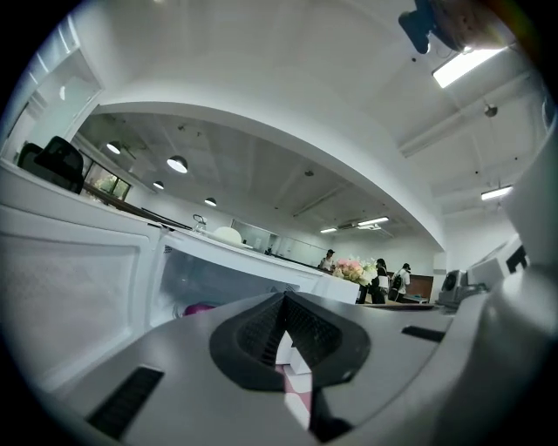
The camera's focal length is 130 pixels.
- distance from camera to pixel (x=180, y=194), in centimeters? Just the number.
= 416.2
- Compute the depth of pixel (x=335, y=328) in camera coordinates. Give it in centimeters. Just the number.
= 5.1
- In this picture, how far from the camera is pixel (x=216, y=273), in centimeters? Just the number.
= 43.1
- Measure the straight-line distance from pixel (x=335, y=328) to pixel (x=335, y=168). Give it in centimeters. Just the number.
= 162.2
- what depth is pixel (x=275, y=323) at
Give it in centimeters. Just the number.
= 8.5
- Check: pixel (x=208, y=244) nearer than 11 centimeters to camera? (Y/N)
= N
